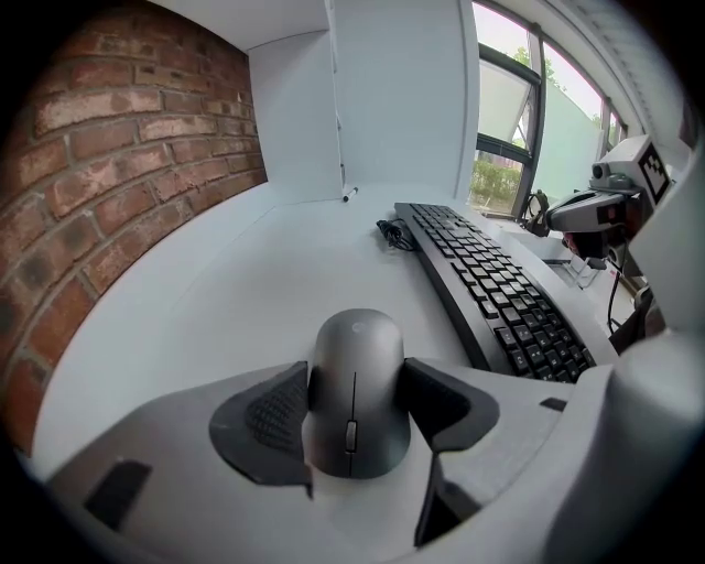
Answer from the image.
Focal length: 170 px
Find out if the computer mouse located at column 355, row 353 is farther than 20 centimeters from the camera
nope
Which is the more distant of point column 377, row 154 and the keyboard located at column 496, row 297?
point column 377, row 154
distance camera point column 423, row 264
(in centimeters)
19.6 centimeters
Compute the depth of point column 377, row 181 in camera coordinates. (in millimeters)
934 millimeters
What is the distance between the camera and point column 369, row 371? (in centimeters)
8.4 centimeters
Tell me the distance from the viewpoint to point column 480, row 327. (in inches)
4.1 inches
